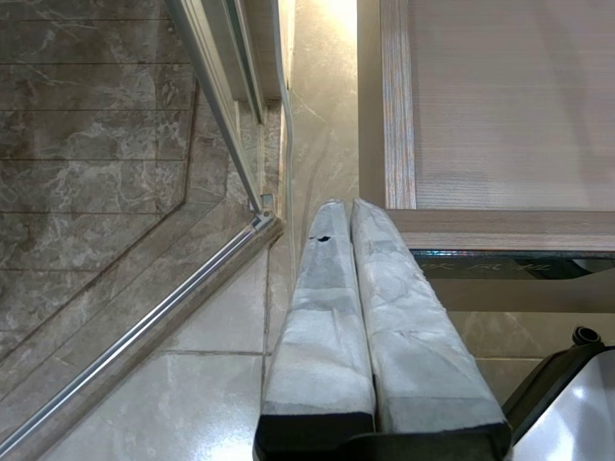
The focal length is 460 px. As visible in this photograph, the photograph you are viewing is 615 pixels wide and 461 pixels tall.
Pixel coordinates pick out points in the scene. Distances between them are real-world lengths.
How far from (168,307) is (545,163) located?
0.397 m

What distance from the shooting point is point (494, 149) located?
0.357 metres

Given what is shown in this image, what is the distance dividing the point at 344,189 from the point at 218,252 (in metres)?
0.176

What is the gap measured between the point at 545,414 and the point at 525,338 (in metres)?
0.219

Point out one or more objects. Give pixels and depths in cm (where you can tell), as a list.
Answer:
- dark label plate (520, 267)
- metal rail (137, 331): 50.3 cm

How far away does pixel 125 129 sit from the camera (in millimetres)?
584

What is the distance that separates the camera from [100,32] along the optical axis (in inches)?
24.59

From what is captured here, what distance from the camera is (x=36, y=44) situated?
0.619m

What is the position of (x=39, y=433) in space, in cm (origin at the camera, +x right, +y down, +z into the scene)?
(-28.2, 21.3, 47.6)

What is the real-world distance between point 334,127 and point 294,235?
156mm

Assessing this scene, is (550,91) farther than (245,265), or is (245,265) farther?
(245,265)

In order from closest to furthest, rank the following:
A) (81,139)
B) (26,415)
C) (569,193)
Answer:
(569,193)
(26,415)
(81,139)

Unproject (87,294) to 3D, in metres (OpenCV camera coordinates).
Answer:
(-0.254, 0.073, 0.526)

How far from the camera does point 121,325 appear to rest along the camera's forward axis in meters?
0.506

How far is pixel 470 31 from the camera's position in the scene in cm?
38.1

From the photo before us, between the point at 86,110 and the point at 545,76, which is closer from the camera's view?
the point at 545,76

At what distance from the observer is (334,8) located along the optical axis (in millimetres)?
654

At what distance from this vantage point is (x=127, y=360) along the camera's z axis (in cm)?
50.2
